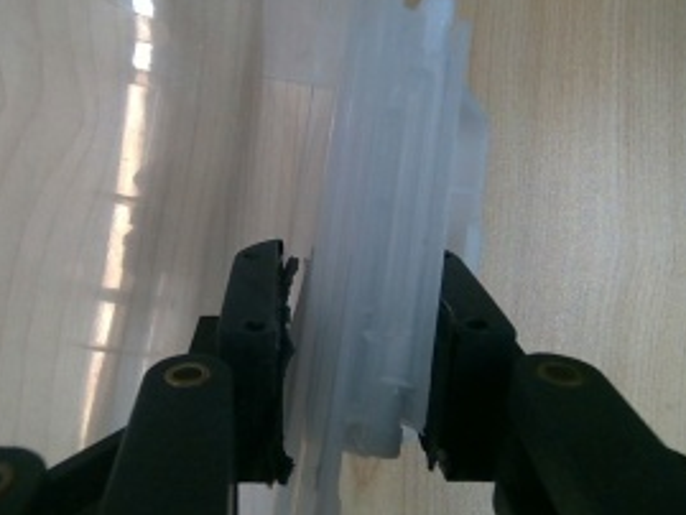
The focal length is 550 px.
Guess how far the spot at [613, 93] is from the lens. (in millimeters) 190 millimeters
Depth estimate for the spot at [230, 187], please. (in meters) 0.166 meters
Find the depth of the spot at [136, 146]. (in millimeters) 163 millimeters
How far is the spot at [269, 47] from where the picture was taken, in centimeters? 17.4 centimeters
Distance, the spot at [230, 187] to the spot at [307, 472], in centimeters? 10.7 centimeters
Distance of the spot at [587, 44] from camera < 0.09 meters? Nope
